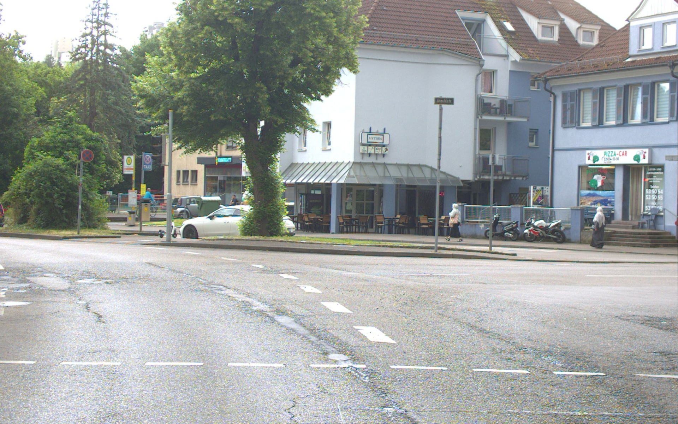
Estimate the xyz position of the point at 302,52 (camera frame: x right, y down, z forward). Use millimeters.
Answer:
(-983, -4385, 34489)

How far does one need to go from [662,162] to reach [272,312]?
36.3 m

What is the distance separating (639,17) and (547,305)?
1388 inches

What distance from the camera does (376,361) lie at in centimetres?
1087

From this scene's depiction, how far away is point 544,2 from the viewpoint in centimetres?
6455

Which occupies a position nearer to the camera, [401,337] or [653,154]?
[401,337]

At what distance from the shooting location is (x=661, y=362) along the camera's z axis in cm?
1174

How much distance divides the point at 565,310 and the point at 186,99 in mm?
23148

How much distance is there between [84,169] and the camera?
44113 mm

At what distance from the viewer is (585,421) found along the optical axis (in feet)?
27.5

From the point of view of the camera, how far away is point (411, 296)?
726 inches

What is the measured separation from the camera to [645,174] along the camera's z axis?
1985 inches

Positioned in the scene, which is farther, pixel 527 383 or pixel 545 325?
pixel 545 325

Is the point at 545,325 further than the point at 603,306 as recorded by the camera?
No

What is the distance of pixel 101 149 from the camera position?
40498 mm

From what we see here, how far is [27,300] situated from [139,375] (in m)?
7.26

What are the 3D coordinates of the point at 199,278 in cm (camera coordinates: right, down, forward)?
(-237, 121, 2089)

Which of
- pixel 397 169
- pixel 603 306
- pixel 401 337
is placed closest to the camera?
pixel 401 337

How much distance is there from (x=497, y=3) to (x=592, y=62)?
1049cm

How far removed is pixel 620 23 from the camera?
65740 mm

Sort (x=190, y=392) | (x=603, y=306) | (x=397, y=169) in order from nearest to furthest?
1. (x=190, y=392)
2. (x=603, y=306)
3. (x=397, y=169)

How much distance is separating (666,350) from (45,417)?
717 cm

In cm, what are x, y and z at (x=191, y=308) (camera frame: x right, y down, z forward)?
(-186, 129, 1557)
